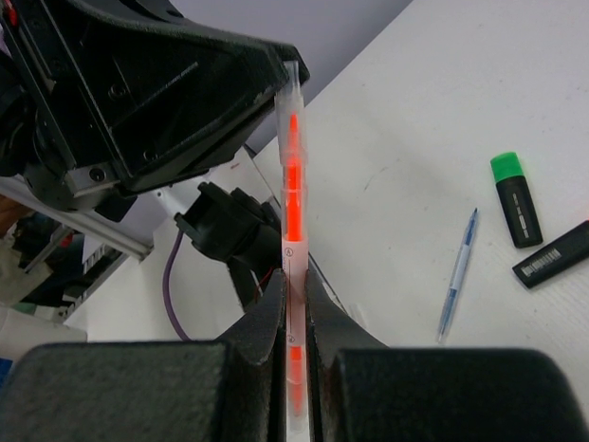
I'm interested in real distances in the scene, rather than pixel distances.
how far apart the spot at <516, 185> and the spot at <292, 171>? 32.4 centimeters
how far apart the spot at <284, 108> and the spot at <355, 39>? 66.4 centimeters
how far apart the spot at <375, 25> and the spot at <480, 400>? 77.9 centimeters
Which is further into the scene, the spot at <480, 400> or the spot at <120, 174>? the spot at <120, 174>
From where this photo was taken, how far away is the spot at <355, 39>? 70.0 centimeters
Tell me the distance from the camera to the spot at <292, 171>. 12.3 centimeters
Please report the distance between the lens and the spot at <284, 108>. 12.1 centimeters
